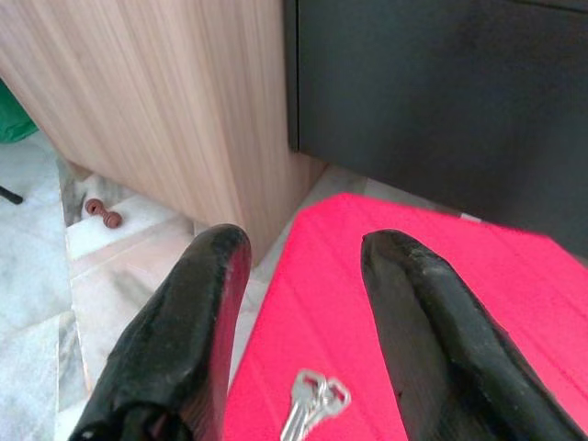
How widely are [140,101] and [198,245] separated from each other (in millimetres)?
525

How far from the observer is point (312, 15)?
47.6cm

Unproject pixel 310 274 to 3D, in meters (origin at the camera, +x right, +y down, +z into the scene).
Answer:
(0.015, 0.049, 0.312)

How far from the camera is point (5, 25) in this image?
0.564 meters

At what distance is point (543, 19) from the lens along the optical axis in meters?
0.365

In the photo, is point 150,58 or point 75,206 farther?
point 75,206

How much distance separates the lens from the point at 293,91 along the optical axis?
0.591m

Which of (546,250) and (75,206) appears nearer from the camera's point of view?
(546,250)

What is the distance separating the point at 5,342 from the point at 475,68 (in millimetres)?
952

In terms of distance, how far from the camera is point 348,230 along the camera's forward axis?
337 mm

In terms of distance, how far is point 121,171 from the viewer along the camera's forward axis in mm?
794

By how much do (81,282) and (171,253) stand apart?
20.2 centimetres

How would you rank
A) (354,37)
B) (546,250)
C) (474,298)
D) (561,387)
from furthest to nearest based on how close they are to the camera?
(354,37)
(546,250)
(561,387)
(474,298)

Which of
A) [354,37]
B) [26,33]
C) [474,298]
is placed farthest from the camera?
[26,33]

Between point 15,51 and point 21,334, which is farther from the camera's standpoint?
point 21,334

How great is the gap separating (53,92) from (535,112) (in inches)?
29.86

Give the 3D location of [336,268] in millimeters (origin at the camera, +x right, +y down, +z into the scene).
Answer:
(38, 45, 314)

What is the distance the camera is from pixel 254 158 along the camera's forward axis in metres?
0.608

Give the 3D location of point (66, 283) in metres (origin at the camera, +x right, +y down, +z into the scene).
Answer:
(-0.500, 0.149, 0.811)

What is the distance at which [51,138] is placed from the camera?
856 mm

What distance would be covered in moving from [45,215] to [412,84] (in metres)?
0.912

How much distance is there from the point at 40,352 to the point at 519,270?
0.835 meters

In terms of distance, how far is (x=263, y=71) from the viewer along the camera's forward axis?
523 mm
